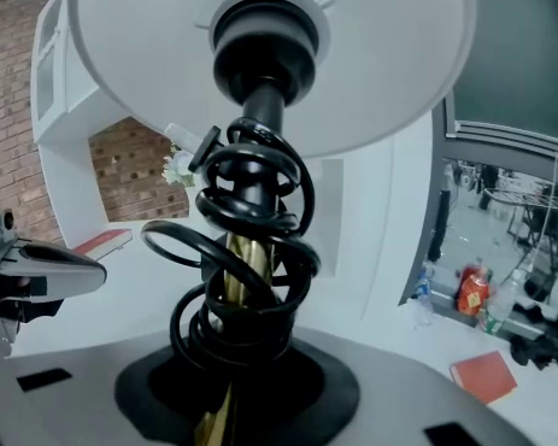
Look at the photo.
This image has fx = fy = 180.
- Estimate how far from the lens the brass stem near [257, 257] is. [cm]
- 8.0 cm
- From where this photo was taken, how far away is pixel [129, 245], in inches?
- 22.3 in
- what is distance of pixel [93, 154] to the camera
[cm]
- 58.9 cm
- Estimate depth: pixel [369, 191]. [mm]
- 459 mm
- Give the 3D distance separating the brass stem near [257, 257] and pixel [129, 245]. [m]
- 0.755 m
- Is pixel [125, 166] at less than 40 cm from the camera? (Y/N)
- N
